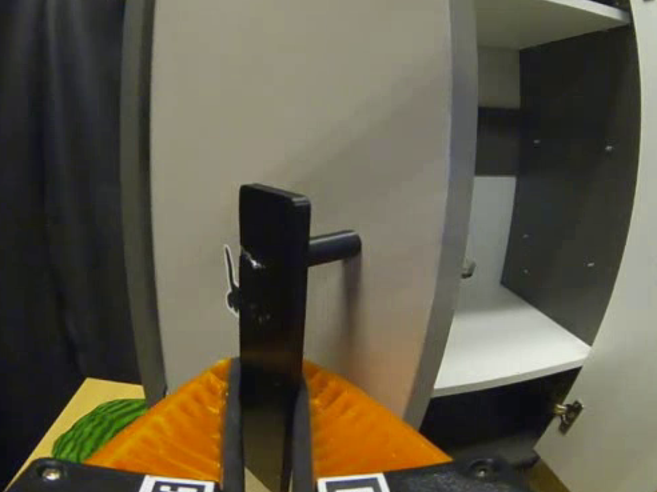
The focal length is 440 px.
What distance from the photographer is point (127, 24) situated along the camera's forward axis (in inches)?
8.75

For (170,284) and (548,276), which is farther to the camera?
(548,276)

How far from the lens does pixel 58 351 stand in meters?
0.717

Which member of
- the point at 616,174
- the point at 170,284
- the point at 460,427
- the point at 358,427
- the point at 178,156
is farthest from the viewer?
the point at 460,427

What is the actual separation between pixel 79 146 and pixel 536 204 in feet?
2.512

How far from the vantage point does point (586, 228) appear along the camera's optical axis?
453mm

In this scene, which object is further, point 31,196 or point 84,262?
point 84,262

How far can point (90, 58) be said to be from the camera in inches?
24.08

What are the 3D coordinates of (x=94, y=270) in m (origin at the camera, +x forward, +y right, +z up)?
(0.740, -0.448, -0.068)

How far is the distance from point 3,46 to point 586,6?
2.731ft

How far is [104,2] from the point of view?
58.2 cm

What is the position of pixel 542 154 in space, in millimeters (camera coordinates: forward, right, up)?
(522, 298, 128)

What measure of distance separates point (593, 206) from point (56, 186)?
33.67 inches

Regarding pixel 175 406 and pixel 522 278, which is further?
pixel 522 278

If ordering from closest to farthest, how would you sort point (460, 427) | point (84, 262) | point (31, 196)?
point (460, 427) → point (31, 196) → point (84, 262)

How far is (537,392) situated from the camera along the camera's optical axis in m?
0.493

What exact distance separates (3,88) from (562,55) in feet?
2.789

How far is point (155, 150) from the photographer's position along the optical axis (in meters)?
0.247

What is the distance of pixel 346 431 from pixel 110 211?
0.741 m

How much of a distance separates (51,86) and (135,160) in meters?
0.583

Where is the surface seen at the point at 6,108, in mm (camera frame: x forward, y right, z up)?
(524, -532, 240)

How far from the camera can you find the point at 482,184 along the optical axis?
22.88 inches

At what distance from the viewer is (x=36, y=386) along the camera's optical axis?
64.7 centimetres
